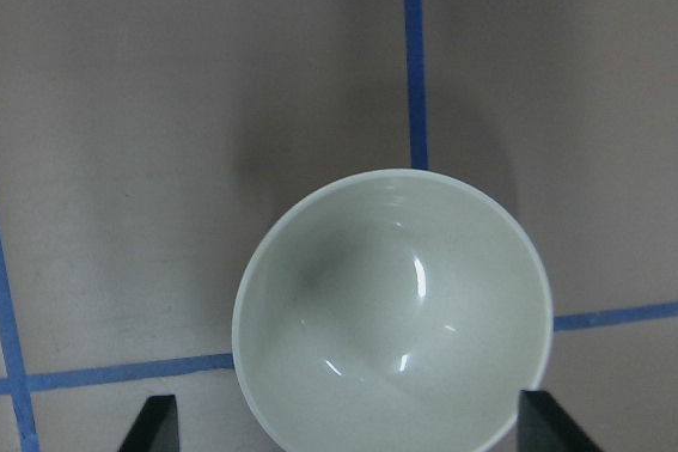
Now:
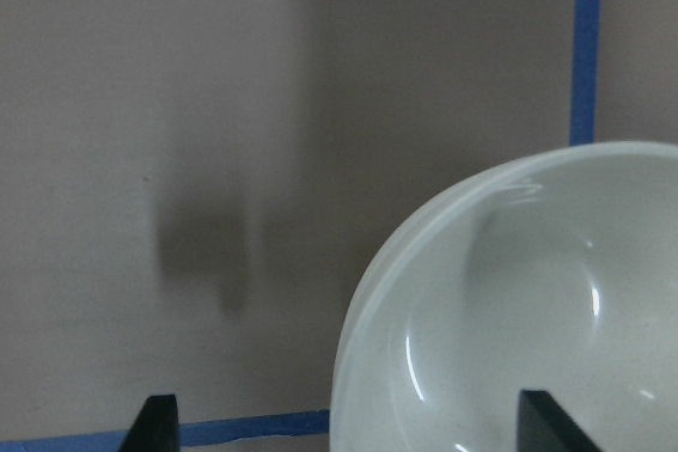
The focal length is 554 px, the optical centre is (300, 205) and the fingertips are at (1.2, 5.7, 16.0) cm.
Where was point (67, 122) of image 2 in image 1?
[74, 159]
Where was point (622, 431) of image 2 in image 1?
[435, 354]
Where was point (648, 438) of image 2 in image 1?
[450, 357]
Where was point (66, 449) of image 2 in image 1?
[78, 379]
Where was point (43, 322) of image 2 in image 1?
[62, 292]
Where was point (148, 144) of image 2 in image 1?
[128, 171]
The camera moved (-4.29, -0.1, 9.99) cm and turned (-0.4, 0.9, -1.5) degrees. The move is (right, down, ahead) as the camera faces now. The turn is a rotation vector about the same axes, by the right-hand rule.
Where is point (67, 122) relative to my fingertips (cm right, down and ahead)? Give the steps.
In image 1: (74, 159)
Lens distortion: small
With the camera's turn undone = (74, 159) rotated by (0.4, -0.9, 1.5) degrees = (65, 149)
Disparity in y = 149 - 122 = 27 px
Pixels from centre = 149 - 205 = -56 px
Depth = (focal length * move down - pixels from centre * move ahead) / disparity = (554 * (-0.1) - (-56) * 9.99) / 27 = (-55.4 - (-559.44)) / 27 = 504.04 / 27 = 18.7 cm
Right of the camera = (x - centre x) * depth / focal length = (67 - 300) * 18.7 / 554 = -7.9 cm
Down from the camera = (y - centre y) * depth / focal length = (122 - 205) * 18.7 / 554 = -2.8 cm
From the fingertips = (right, down, depth) - fingertips = (-7.9, -2.8, 18.7) - (1.2, 5.7, 16.0) = (-9.1, -8.5, 2.7) cm
Between the fingers? no
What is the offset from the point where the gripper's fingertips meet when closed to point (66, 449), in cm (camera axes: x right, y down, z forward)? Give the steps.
In image 1: (78, 379)
Lens distortion: small
With the camera's turn undone = (78, 379) rotated by (0.4, -0.9, 1.5) degrees = (64, 370)
Disparity in y = 370 - 449 = -79 px
Pixels from centre = 370 - 205 = 165 px
Depth = (focal length * move down - pixels from centre * move ahead) / disparity = (554 * (-0.1) - 165 * 9.99) / (-79) = (-55.4 - 1648.35) / (-79) = -1703.75 / (-79) = 21.6 cm
Right of the camera = (x - centre x) * depth / focal length = (66 - 300) * 21.6 / 554 = -9.1 cm
Down from the camera = (y - centre y) * depth / focal length = (449 - 205) * 21.6 / 554 = 9.5 cm
From the fingertips = (right, down, depth) - fingertips = (-9.1, 9.5, 21.6) - (1.2, 5.7, 16.0) = (-10.3, 3.8, 5.6) cm
Between the fingers? no
